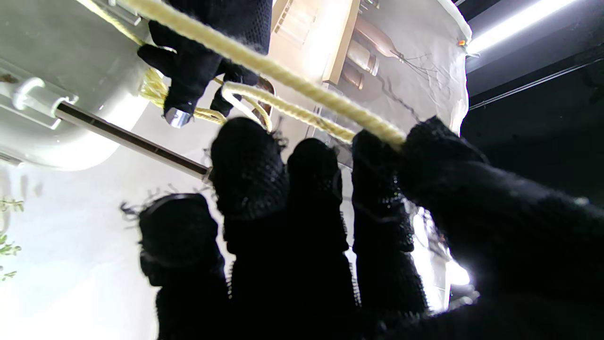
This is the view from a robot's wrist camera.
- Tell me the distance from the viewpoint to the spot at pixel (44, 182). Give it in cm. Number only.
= 39
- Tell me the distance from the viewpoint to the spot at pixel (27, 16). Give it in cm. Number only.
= 19
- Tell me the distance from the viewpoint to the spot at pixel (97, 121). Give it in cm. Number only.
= 19
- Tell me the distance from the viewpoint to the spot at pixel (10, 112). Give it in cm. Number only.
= 17
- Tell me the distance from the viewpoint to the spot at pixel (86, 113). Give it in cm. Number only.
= 18
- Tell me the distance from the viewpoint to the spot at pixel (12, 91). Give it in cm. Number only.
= 16
